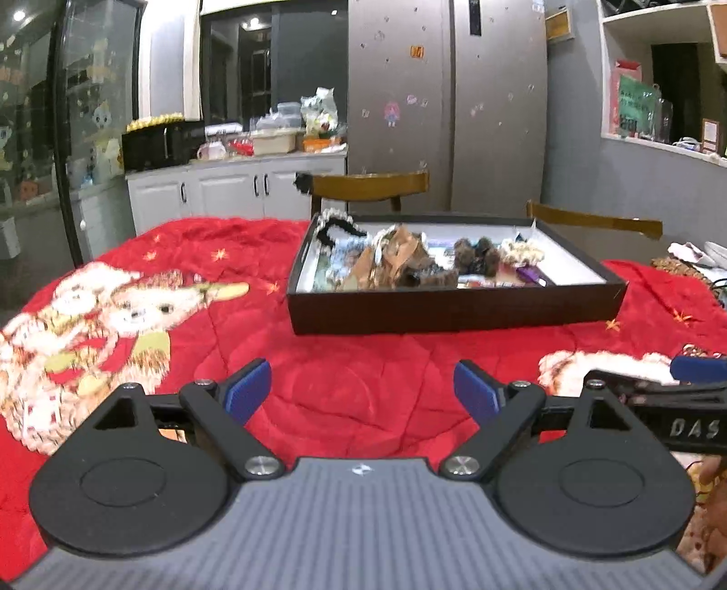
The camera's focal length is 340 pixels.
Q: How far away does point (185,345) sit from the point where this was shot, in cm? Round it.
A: 25
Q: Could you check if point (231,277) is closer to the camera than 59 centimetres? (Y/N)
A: Y
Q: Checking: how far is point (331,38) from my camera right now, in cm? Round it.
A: 176
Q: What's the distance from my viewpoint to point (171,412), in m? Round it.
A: 0.08
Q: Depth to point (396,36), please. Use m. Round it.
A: 1.13
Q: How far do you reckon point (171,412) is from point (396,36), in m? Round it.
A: 1.51
